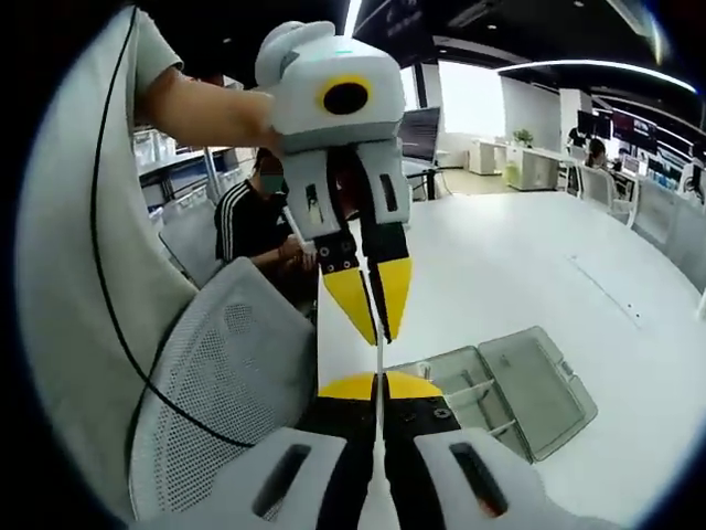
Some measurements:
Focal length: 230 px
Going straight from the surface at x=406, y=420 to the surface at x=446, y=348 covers 25.4 cm.
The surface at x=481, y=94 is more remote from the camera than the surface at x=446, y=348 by 311.2 cm.
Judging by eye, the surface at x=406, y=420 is 6.9 cm from the camera.
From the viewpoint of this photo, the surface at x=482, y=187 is 327.9 cm away.
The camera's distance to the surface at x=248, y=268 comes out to 28.7 cm.
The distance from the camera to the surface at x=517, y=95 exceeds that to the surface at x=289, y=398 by 301.7 cm.
